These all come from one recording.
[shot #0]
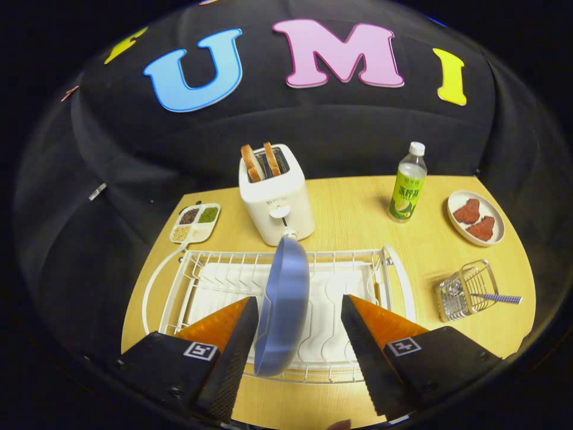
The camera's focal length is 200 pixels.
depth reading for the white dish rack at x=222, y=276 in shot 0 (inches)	14.7
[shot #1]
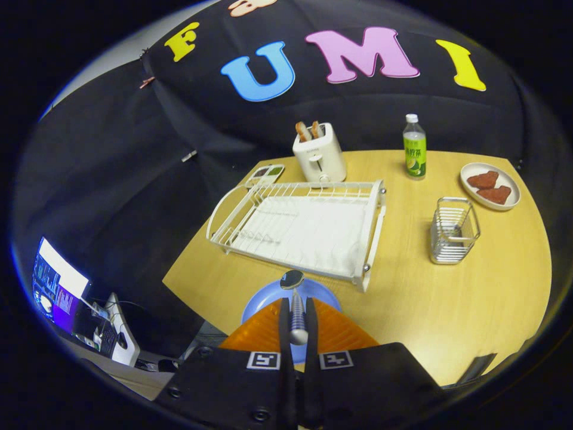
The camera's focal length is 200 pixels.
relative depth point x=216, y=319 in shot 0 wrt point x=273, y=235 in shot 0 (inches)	-11.5
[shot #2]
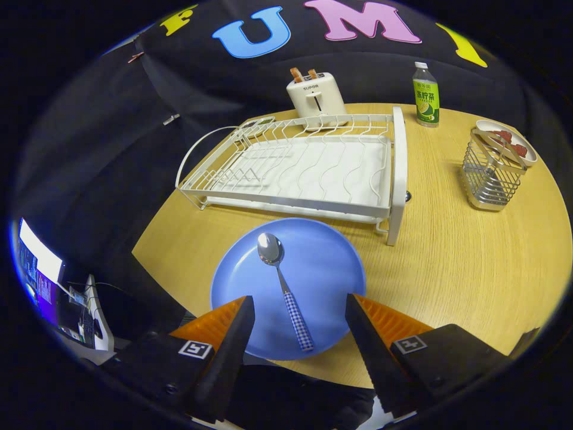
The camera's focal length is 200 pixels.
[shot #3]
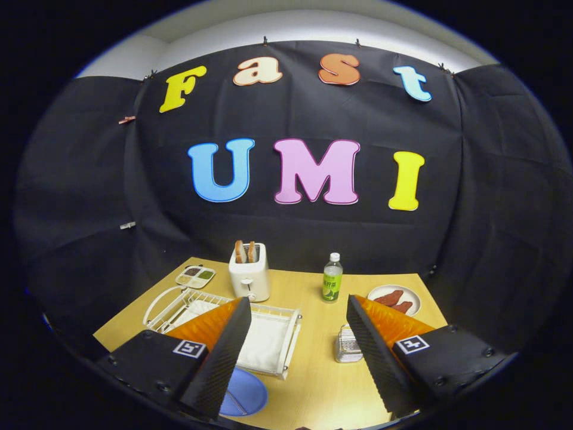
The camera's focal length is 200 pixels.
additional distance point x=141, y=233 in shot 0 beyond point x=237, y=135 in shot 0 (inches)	6.4
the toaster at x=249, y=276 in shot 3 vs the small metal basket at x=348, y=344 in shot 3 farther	toaster
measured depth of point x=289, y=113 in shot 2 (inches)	25.0
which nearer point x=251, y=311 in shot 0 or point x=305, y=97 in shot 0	point x=251, y=311 in shot 0
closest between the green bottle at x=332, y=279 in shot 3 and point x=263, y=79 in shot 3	green bottle at x=332, y=279 in shot 3
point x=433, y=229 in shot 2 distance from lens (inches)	7.9
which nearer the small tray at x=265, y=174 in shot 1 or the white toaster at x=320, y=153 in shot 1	white toaster
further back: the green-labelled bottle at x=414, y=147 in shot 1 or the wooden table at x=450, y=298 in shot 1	green-labelled bottle
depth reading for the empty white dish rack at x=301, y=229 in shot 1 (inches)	18.8
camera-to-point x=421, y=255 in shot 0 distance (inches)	13.0
